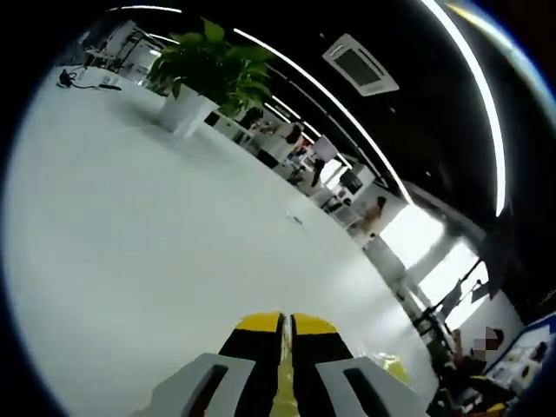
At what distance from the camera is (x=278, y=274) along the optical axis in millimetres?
259

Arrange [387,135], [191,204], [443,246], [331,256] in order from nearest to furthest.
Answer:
[191,204]
[331,256]
[387,135]
[443,246]

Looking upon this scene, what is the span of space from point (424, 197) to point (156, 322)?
211.59 inches

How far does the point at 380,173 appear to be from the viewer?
5.592 m

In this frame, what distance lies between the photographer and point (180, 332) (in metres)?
0.100

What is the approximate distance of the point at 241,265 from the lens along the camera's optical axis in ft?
0.710

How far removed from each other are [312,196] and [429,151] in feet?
7.775

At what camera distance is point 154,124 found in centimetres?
32.4

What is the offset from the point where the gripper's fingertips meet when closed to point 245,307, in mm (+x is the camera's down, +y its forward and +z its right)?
(30, 42, -39)

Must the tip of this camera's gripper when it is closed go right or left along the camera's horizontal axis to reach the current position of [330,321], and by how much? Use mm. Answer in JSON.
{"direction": "right", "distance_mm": 68}

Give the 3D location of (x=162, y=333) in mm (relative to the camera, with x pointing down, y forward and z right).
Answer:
(73, 89, -86)

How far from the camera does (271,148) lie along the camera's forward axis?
2452 millimetres

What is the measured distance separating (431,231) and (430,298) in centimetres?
190.5

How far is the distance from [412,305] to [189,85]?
8.174 ft

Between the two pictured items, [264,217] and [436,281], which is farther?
[436,281]

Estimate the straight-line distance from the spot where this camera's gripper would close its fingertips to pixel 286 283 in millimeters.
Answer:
131

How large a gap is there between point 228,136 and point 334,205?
2298 mm

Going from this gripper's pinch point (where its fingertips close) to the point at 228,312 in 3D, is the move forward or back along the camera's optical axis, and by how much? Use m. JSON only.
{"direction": "forward", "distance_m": 0.023}

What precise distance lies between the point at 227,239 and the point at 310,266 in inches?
7.38

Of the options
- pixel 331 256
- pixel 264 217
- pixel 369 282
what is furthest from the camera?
pixel 369 282

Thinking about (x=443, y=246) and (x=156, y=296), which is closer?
(x=156, y=296)

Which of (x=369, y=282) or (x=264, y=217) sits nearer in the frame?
(x=264, y=217)

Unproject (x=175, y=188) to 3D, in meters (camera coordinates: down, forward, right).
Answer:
(-0.056, 0.229, -0.162)

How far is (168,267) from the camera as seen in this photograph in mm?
135

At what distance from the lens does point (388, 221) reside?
5.295m

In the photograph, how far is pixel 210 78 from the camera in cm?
31.0

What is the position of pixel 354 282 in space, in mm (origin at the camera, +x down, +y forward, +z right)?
(156, 472, 185)
